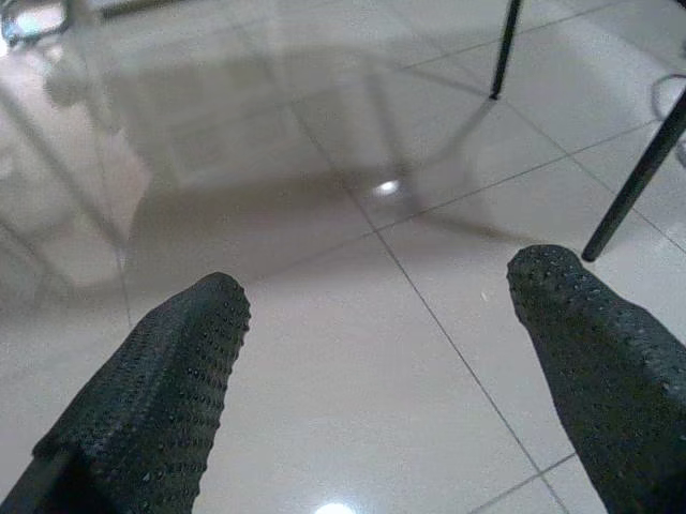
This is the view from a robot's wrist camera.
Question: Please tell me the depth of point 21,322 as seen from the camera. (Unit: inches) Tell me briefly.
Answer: 33.3 inches or so.

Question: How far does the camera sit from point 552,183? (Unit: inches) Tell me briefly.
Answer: 38.0 inches or so.

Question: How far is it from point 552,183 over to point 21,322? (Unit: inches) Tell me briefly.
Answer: It comes to 44.1 inches.

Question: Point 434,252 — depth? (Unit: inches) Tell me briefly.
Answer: Close to 34.8 inches.

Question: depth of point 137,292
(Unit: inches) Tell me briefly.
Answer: Point 137,292 sits about 34.1 inches away.

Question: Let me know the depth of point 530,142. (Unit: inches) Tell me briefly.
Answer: About 41.1 inches.

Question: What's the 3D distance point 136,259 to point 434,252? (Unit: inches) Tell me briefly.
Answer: Best guess: 24.0 inches.

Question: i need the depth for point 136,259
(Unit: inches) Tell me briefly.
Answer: Maybe 35.8 inches.

